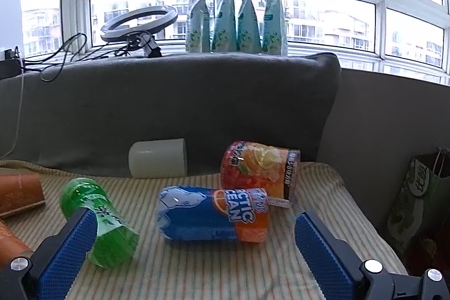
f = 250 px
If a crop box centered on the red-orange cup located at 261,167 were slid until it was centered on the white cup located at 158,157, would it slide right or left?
left
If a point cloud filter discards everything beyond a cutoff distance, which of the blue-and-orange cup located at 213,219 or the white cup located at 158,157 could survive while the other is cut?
the blue-and-orange cup
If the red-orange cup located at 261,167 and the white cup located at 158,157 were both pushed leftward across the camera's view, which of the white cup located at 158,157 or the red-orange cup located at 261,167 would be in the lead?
the white cup
